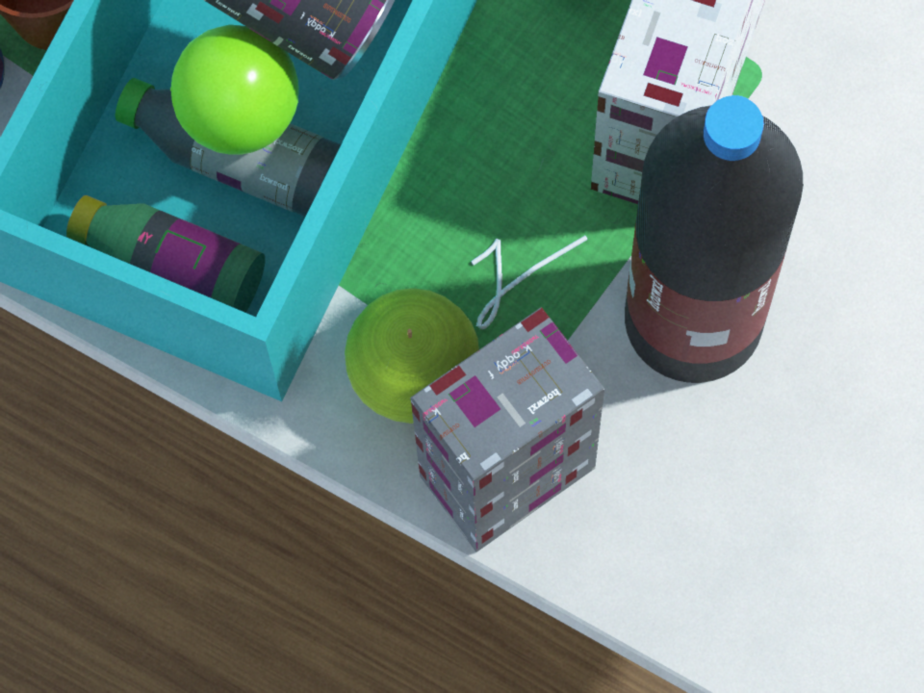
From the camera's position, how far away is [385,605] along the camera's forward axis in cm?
246.9

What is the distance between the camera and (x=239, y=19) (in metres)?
1.576

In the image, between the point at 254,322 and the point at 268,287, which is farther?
the point at 268,287

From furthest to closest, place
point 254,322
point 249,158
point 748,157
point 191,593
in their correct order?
point 191,593 → point 249,158 → point 254,322 → point 748,157

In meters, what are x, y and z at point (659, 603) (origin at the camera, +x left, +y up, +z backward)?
(-0.120, -0.156, -1.603)

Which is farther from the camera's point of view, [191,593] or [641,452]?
[191,593]

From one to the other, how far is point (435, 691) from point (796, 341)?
34.80 inches

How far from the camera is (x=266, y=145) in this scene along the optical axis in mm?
1613

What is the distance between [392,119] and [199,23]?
0.178m

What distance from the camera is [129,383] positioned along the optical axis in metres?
2.542

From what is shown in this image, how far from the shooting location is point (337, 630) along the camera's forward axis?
2.463 metres

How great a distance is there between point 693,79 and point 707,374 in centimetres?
19.7

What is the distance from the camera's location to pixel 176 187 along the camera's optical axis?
1690 mm

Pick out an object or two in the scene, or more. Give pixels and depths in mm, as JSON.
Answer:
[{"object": "box", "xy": [508, 428], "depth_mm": 1465}]

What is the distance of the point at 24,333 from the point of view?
2.559 meters

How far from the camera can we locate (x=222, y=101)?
5.169 feet

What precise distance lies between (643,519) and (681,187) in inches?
11.22

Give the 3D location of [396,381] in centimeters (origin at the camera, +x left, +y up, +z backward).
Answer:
(3.9, -2.1, -157.8)
